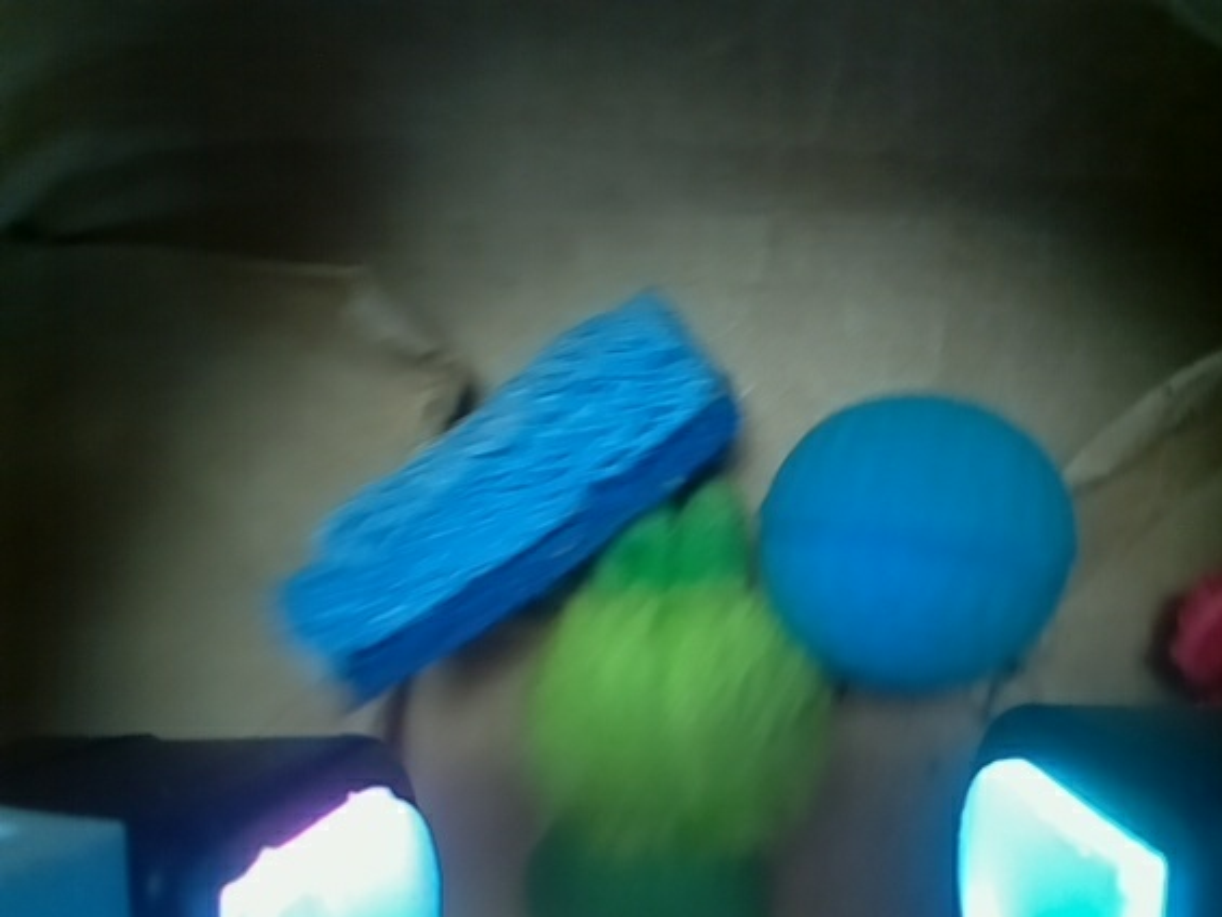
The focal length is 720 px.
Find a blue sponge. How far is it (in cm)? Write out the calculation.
Pixel: (613, 420)
Edge pixels: (314, 650), (697, 353)
Size in pixels = √((697 - 314)² + (650 - 353)²) = 485 px
Physical size ≈ 6.5 cm
Depth = focal length × physical size / size in pixels = 720 × 6.5 / 485 = 9.6 cm
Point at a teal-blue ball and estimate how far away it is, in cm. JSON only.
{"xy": [915, 520], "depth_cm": 8.3}
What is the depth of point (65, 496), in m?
0.13
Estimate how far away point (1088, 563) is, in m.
0.11
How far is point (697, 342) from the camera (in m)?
0.12
